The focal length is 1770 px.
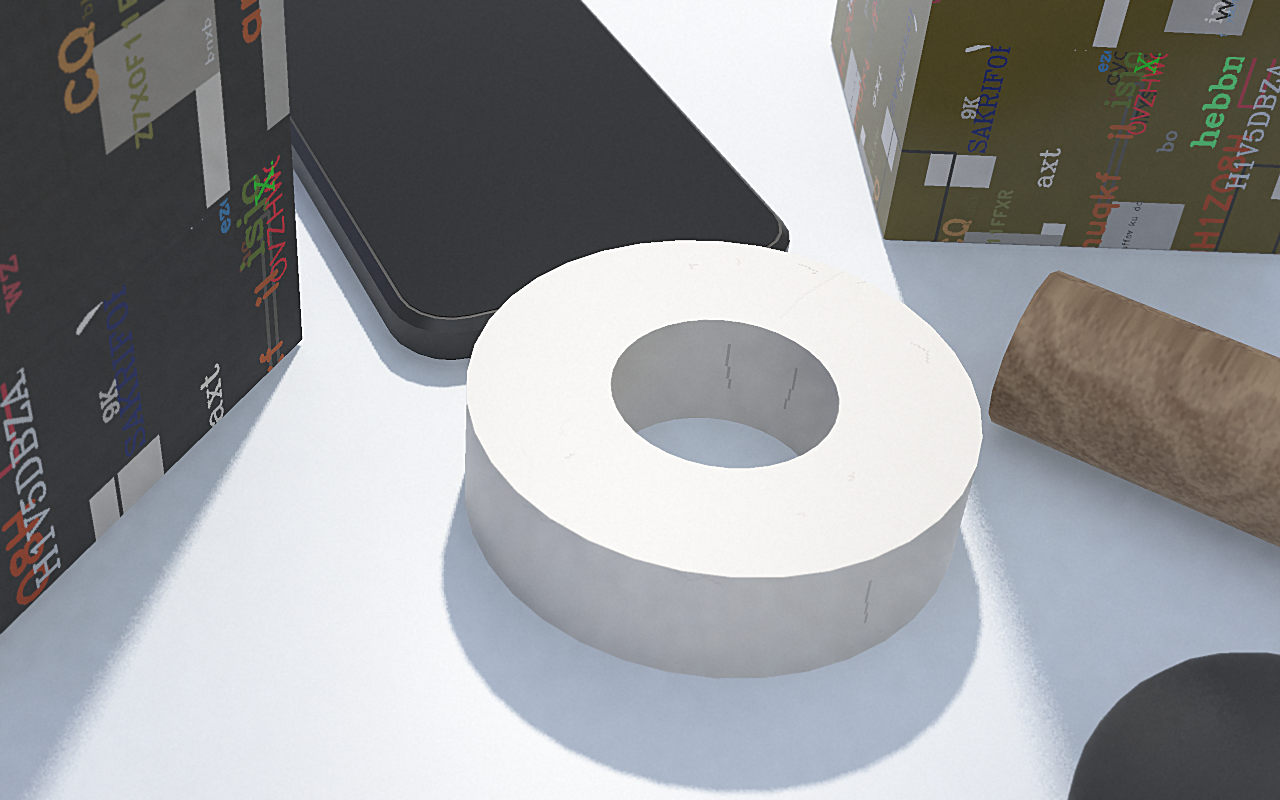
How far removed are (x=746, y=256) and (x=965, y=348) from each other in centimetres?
4.3

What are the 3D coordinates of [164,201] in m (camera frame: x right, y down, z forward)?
(-0.061, -0.026, 0.227)

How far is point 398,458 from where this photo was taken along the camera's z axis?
25.8cm

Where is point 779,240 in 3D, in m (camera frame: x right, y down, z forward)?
(0.023, -0.027, 0.294)

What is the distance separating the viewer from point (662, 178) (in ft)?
1.000

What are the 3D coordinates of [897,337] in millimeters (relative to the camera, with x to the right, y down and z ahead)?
(38, -9, 258)

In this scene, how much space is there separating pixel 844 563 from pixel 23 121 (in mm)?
110

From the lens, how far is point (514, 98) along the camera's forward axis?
12.64 inches

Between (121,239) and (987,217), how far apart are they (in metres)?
0.152

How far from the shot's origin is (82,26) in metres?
0.200

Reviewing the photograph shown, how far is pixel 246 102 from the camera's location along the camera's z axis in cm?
23.8

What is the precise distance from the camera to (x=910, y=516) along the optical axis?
0.229 meters

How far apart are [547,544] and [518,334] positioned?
38 millimetres

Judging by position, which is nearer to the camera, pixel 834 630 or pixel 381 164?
pixel 834 630

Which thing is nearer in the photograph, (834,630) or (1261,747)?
(1261,747)

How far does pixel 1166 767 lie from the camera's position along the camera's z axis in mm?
182

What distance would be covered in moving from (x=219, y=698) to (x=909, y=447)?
9.6 cm

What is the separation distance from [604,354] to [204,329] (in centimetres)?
5.6

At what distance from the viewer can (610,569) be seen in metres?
0.222

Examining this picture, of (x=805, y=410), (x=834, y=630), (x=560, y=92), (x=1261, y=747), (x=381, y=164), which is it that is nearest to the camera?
(x=1261, y=747)

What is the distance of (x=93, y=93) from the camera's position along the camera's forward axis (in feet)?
0.677

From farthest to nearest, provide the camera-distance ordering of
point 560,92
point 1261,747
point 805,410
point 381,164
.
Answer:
point 560,92 → point 381,164 → point 805,410 → point 1261,747

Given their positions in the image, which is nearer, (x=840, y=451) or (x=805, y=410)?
(x=840, y=451)
